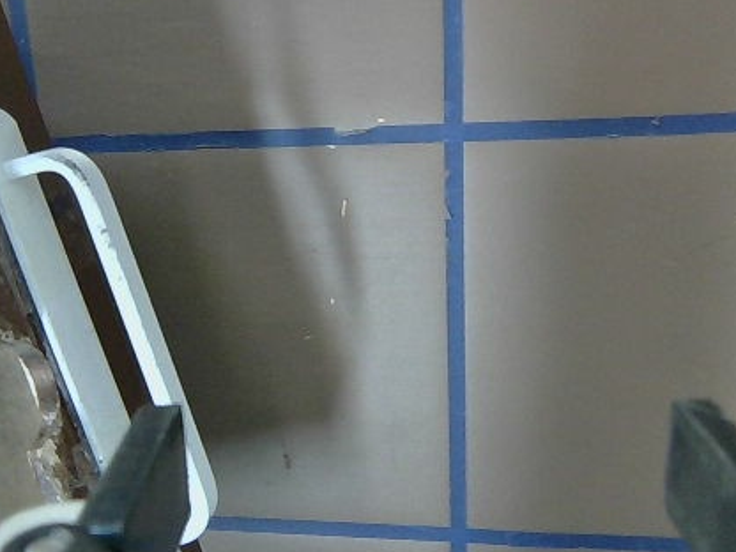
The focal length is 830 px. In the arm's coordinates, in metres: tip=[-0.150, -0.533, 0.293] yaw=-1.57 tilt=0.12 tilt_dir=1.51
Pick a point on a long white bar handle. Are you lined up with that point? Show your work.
Long white bar handle: at (11, 168)
Going straight down, the gripper lands at: (467, 190)
Gap right in the image ≈ -0.160 m
Gap up in the image ≈ 0.031 m
Image right, in the arm's axes = (cos(yaw), sin(yaw)) = (cos(-1.57), sin(-1.57)) = (0.001, -1.000)
Image up, in the arm's axes = (-sin(yaw), cos(yaw)) = (1.000, 0.001)
Move = gap right × image right + gap up × image up = -0.160 × (0.001, -1.000) + 0.031 × (1.000, 0.001) = (0.031, 0.160) m
Target = tip + move = (-0.150, -0.533) + (0.031, 0.160) = (-0.119, -0.373) m
Distance to move = √(0.031² + 0.160²) = 0.163 m
Lined up (within 0.02 m)? 0.163 ≥ 0.02, so no
